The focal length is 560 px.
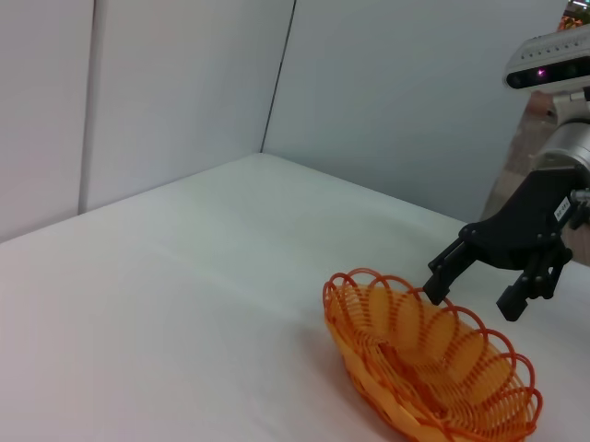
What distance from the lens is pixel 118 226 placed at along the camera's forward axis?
1.855 ft

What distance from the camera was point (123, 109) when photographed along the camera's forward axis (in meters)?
0.561

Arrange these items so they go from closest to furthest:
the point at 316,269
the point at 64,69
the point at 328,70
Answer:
the point at 64,69 < the point at 316,269 < the point at 328,70

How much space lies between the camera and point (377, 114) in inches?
33.96

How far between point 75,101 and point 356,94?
1.562 ft

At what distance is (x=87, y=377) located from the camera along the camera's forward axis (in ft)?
1.215

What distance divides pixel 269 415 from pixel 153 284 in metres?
0.168

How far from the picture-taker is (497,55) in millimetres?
779

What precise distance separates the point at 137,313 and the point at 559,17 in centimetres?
65.2

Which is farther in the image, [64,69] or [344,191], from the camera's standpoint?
[344,191]

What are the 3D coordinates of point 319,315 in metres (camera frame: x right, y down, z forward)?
(0.027, 0.082, 0.502)

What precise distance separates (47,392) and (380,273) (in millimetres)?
354

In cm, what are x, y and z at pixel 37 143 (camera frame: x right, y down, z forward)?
(-21.1, -6.8, 47.5)

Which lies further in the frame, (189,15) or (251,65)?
(251,65)

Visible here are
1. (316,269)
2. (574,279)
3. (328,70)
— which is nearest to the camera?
(316,269)

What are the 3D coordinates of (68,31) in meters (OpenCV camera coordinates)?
(-0.178, -0.156, 0.460)

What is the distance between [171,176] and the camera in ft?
2.299

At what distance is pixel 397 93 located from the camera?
84.1 cm

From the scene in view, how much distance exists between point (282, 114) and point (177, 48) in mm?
328

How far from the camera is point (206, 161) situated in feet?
2.523

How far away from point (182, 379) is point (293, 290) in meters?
0.168

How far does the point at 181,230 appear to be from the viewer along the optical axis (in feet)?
1.937

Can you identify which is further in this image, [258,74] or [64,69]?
[258,74]
